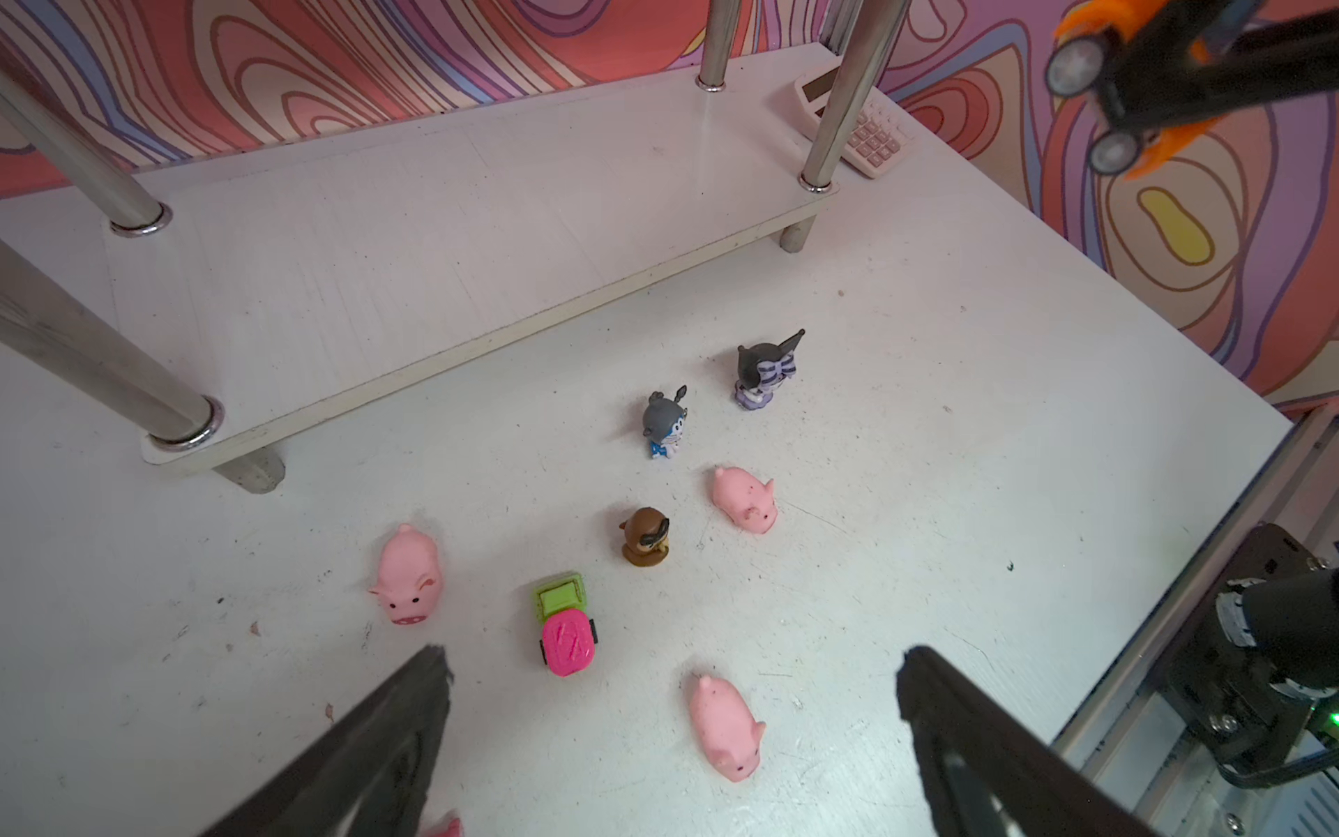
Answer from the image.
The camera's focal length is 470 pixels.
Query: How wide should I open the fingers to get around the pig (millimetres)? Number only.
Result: 31
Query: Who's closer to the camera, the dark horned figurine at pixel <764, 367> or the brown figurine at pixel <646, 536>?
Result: brown figurine
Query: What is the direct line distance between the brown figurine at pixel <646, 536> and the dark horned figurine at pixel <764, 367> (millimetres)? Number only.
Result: 133
